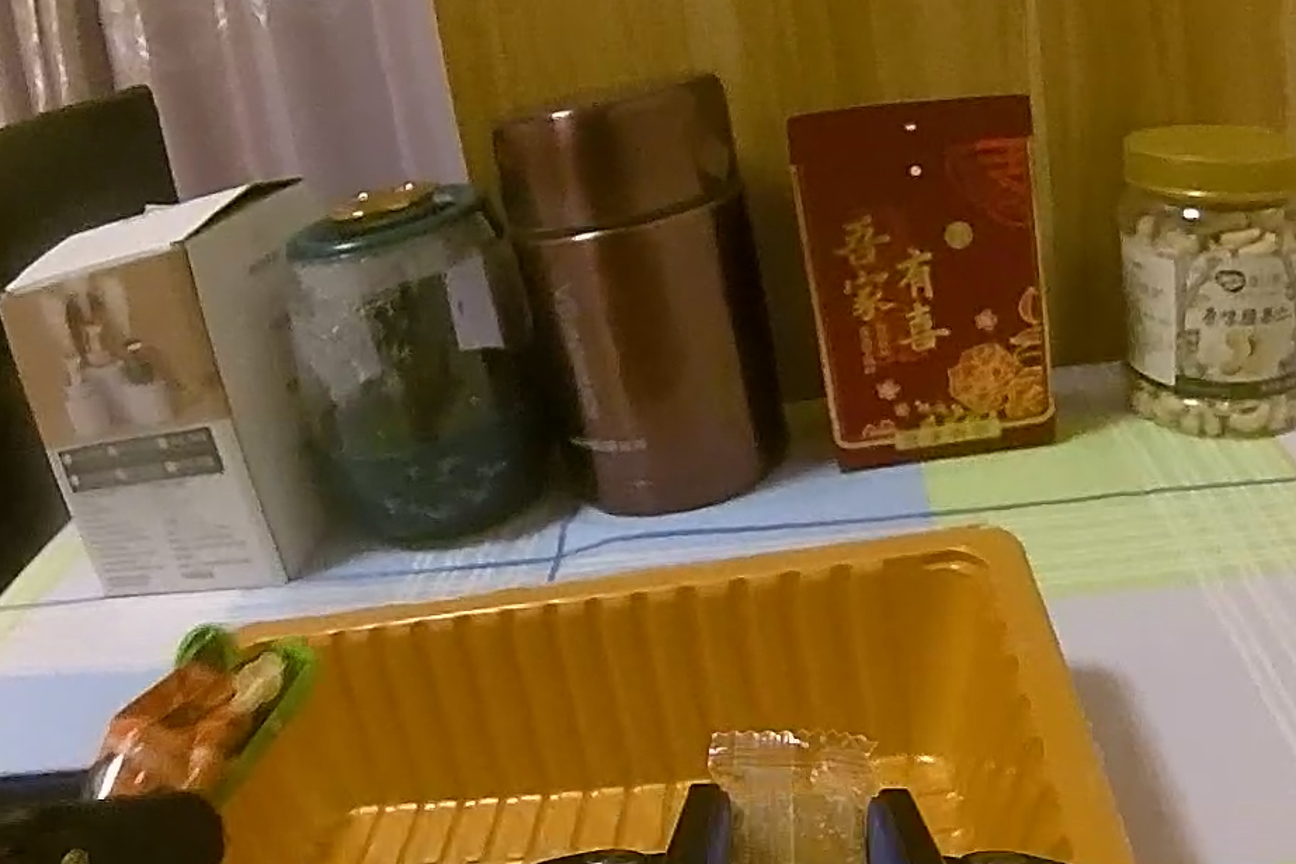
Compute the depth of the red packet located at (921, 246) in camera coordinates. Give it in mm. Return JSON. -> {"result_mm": 439}
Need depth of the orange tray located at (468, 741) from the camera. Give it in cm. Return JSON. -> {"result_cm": 32.9}
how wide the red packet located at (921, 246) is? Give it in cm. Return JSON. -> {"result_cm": 10.2}
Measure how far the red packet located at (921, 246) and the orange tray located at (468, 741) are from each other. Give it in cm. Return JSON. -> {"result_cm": 27.5}
